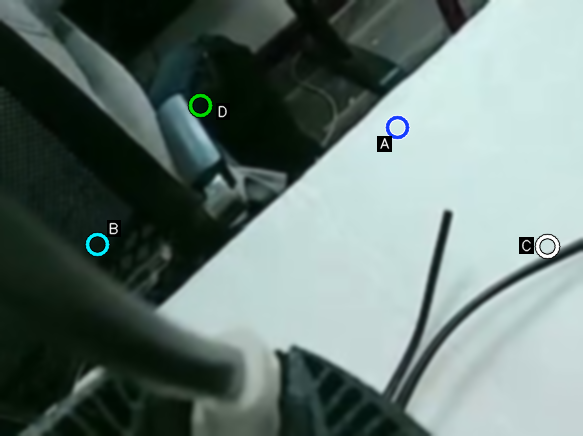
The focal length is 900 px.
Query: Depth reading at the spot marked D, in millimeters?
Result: It's roughly 1140 millimetres from the lens.
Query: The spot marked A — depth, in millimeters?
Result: Maybe 435 millimetres.
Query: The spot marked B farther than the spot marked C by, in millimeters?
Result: 388 millimetres farther.
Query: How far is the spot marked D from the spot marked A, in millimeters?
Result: Just about 731 millimetres.
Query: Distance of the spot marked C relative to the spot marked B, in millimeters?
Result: That's roughly 460 millimetres.
